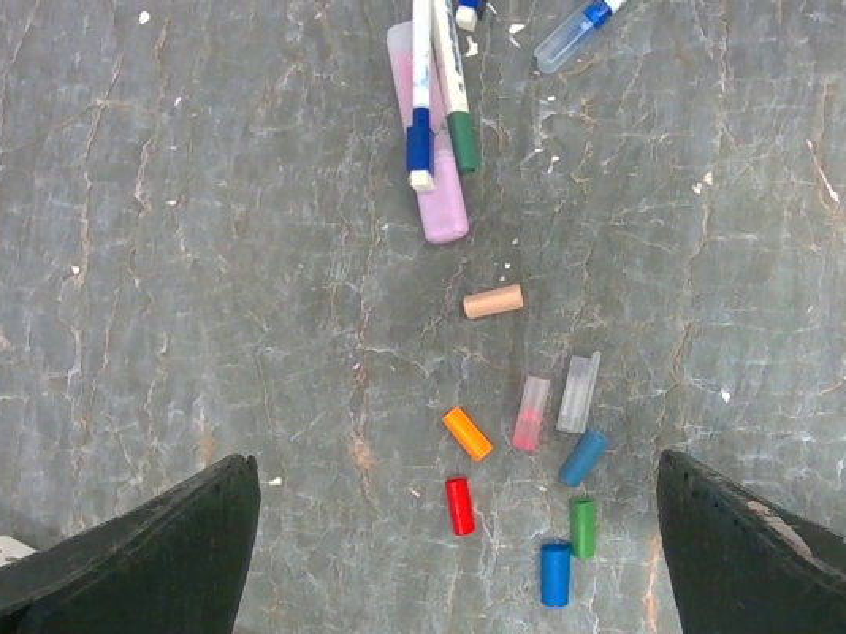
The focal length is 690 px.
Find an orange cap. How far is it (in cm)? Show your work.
Pixel: (466, 431)
Opposite edges: (449, 410), (486, 456)
Span in the image = sqrt((486 - 449)**2 + (456 - 410)**2) = 59 px
Actual span ~ 3.2 cm
Distance from the camera = focal length * actual span / span in the image = 690 * 3.2 / 59 = 37.4 cm
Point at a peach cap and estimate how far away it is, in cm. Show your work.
Pixel: (493, 300)
Opposite edges: (462, 308), (521, 296)
Span in the image = sqrt((521 - 462)**2 + (308 - 296)**2) = 60 px
Actual span ~ 3.2 cm
Distance from the camera = focal length * actual span / span in the image = 690 * 3.2 / 60 = 36.8 cm
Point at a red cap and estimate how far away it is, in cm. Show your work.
Pixel: (461, 504)
Opposite edges: (456, 478), (465, 534)
Span in the image = sqrt((465 - 456)**2 + (534 - 478)**2) = 57 px
Actual span ~ 3.1 cm
Distance from the camera = focal length * actual span / span in the image = 690 * 3.1 / 57 = 37.5 cm
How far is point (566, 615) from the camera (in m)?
0.37
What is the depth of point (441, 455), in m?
0.38
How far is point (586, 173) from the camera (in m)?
0.36
